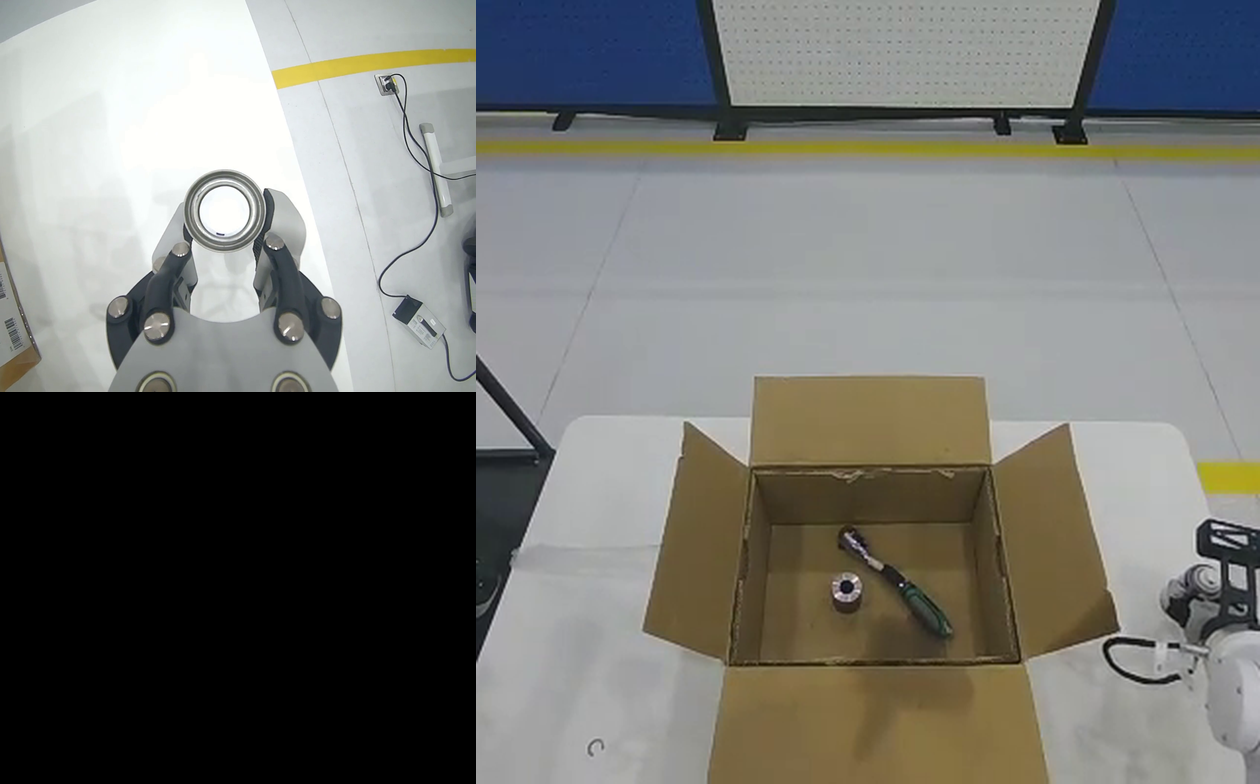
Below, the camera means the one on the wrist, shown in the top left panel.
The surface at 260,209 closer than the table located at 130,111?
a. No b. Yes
b. Yes
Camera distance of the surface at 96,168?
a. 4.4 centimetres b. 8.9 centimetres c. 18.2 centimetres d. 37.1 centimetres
c. 18.2 centimetres
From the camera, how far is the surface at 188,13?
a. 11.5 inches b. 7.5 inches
b. 7.5 inches
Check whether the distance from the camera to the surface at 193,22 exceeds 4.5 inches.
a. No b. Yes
b. Yes
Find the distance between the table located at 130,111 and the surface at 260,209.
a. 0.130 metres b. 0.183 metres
b. 0.183 metres
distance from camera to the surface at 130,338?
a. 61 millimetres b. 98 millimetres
a. 61 millimetres
